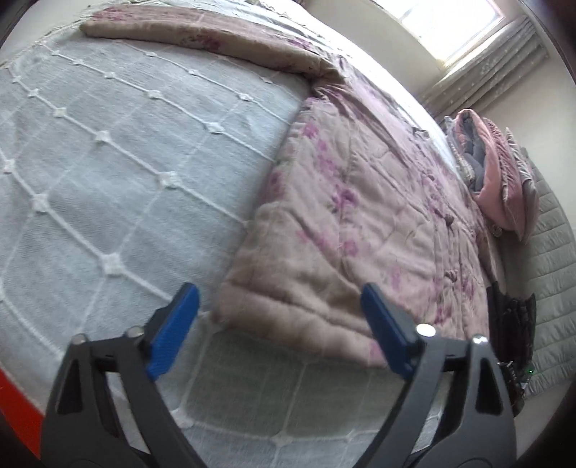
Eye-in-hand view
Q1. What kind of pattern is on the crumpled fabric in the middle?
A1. Pinkish-purple flowers

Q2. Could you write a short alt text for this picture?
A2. A robot gripper reaches toward a crumpled floral garment lying on a bed.

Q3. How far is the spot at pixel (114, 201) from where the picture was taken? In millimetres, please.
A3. 112 mm

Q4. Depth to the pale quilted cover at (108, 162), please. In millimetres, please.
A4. 116 mm

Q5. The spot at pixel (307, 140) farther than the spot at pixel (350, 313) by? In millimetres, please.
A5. 42 mm

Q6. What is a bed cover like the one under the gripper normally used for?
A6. It is normally spread over a bed to protect it or to keep people warm.

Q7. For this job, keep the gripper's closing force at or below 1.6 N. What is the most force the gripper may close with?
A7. The gripper may close with at most 1.6 N of force.

